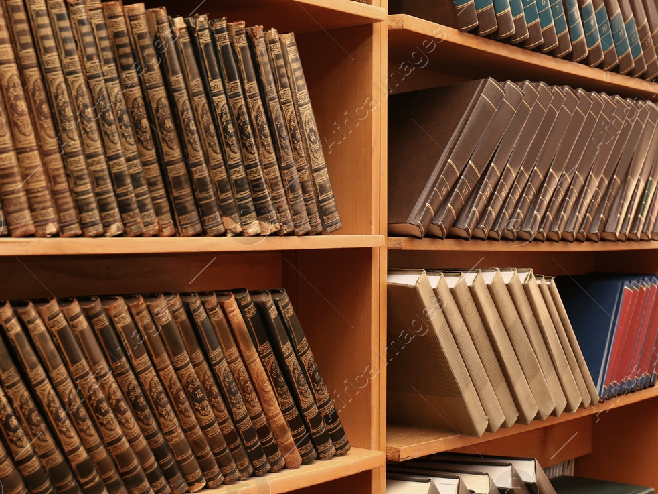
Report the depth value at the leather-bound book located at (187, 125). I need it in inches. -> approx. 61.0 inches
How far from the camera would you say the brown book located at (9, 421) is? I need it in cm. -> approx. 143.1 centimetres
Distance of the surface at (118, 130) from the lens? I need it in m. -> approx. 1.495 metres
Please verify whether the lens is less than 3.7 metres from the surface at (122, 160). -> yes
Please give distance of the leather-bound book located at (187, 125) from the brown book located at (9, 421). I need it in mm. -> approx. 381 millimetres
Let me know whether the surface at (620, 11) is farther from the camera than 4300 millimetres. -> no
